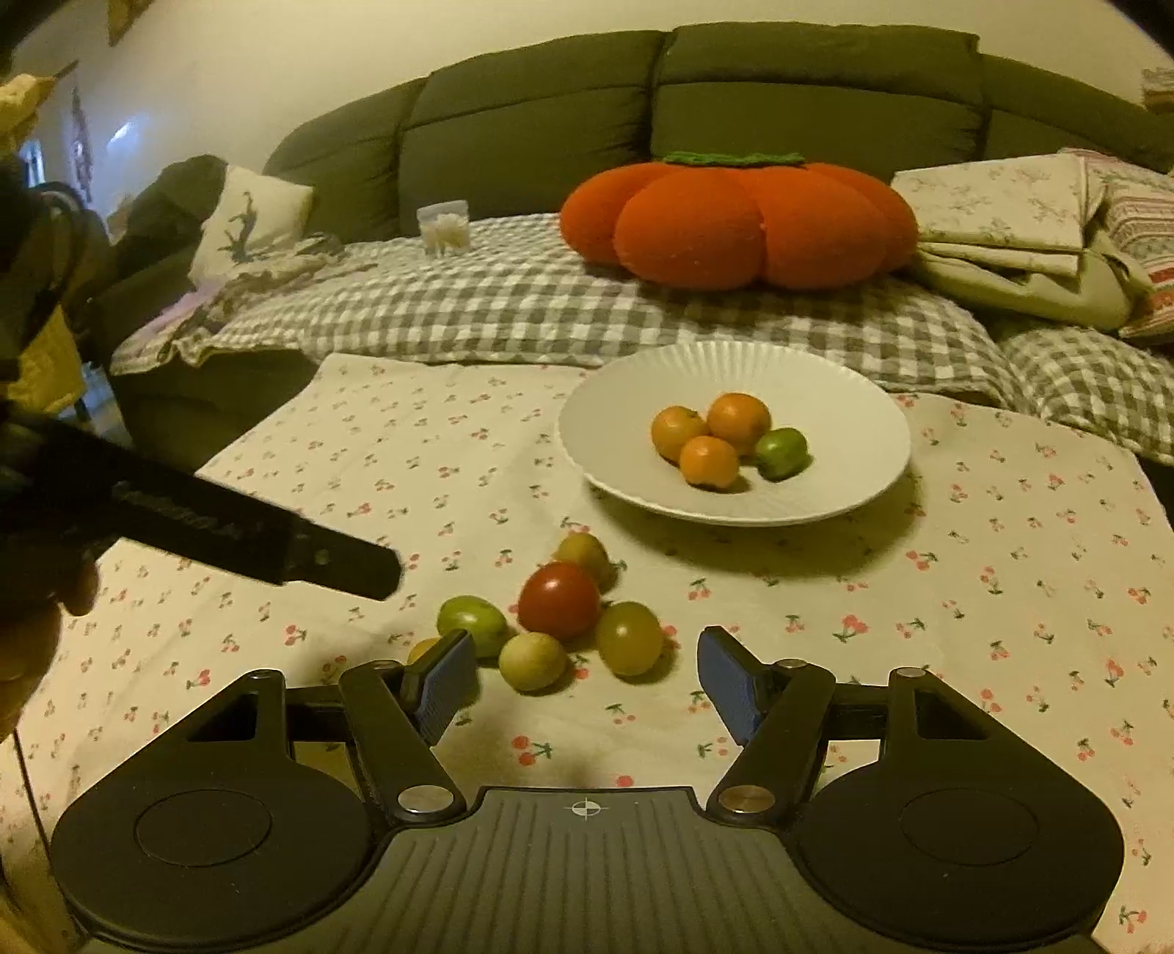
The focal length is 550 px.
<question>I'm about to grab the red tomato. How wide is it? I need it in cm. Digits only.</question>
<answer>3.5</answer>
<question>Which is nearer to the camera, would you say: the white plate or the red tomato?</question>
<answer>red tomato</answer>
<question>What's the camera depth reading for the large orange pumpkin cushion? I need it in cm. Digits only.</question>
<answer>37.0</answer>
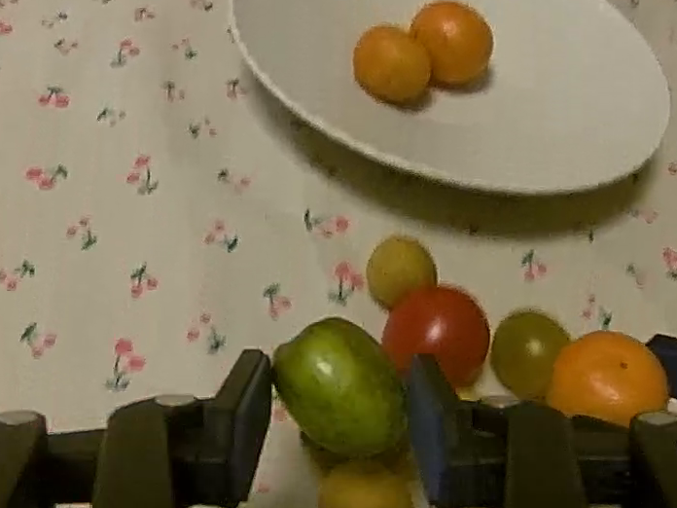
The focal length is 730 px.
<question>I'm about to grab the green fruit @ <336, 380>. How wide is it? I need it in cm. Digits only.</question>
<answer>2.5</answer>
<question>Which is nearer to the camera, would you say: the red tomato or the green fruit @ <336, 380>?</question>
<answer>green fruit</answer>
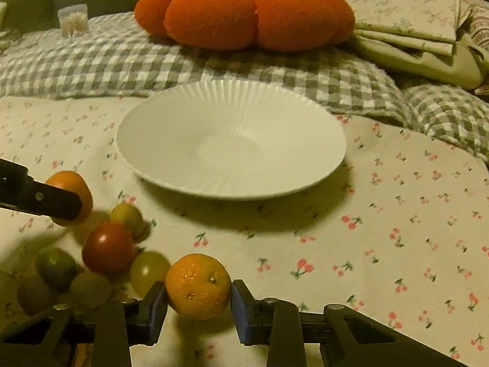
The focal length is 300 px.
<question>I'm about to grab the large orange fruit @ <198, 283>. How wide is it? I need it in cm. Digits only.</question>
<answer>2.9</answer>
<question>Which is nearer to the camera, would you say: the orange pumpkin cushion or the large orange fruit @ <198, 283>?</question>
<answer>large orange fruit</answer>
